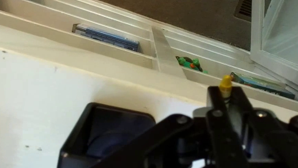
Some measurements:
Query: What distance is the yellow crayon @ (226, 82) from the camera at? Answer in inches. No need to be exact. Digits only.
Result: 6
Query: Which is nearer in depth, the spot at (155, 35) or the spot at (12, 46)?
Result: spot at (12, 46)
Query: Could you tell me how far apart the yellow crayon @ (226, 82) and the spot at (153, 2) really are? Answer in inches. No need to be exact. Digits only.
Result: 43
